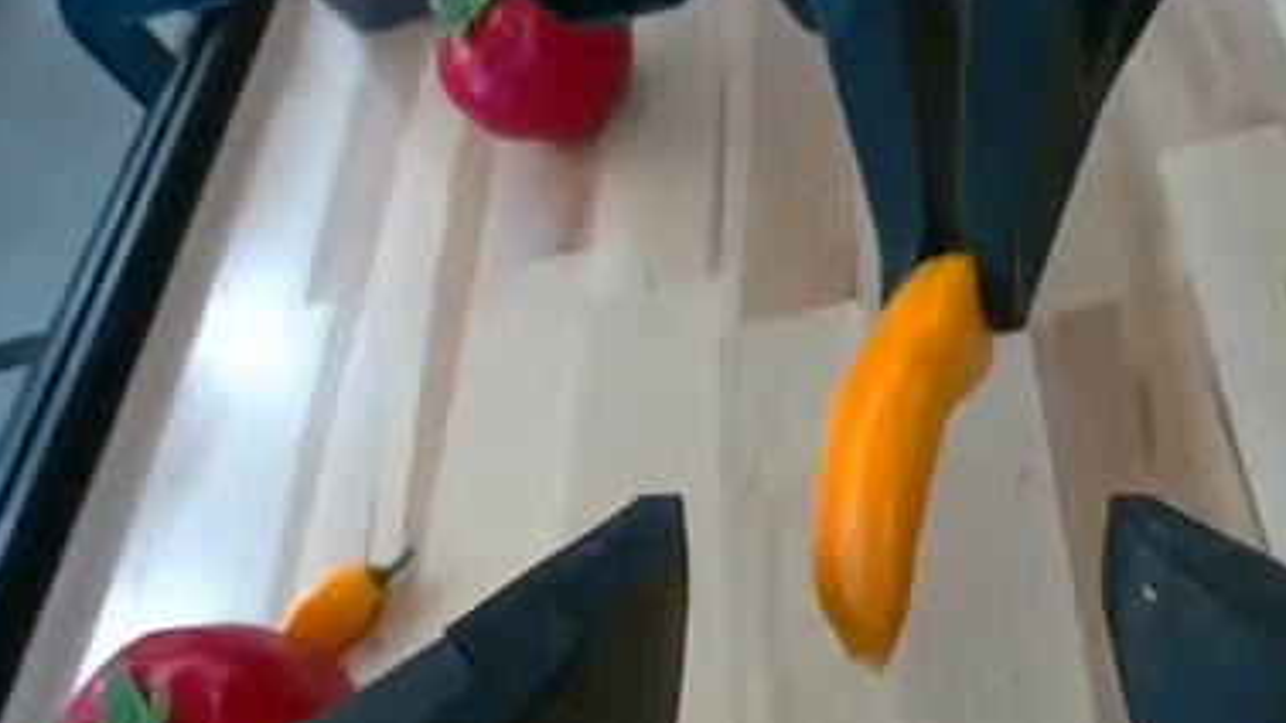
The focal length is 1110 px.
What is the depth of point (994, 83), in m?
0.13
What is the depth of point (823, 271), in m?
0.33
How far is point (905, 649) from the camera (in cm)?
25.7
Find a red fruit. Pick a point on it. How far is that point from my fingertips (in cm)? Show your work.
Where the fingertips would meet: pixel (911, 554), depth ≈ 11.0 cm
Red fruit: pixel (533, 73), depth ≈ 36.0 cm
Ahead = object depth − fingertip depth = 36.0 − 11.0 = 25.0 cm
Right of the fingertips ≈ -10.0 cm
Down from the fingertips ≈ -11.3 cm
Total distance = √(ahead² + right² + down²) = √(25.0² + (-10.0)² + (-11.3)²) = 29.2 cm
